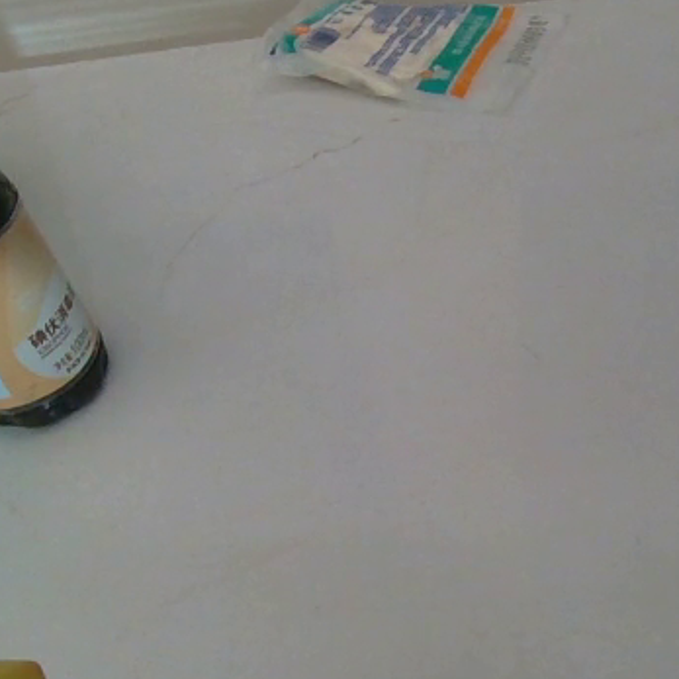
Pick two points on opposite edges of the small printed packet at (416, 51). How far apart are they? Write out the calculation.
Real size ≈ 12.1 cm
Edges: (267, 42), (530, 58)
Apparent size = √((530 - 267)² + (58 - 42)²) = 263 px
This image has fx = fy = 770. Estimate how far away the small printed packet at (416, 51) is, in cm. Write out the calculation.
Depth = focal length × real size / apparent size = 770 × 12.1 / 263 = 35.4 cm
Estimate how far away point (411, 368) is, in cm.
22.8
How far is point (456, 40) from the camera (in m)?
0.351
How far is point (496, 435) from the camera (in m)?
0.209
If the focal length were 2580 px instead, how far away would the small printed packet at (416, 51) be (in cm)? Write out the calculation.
Depth = focal length × real size / apparent size = 2580 × 12.1 / 263 = 118.7 cm
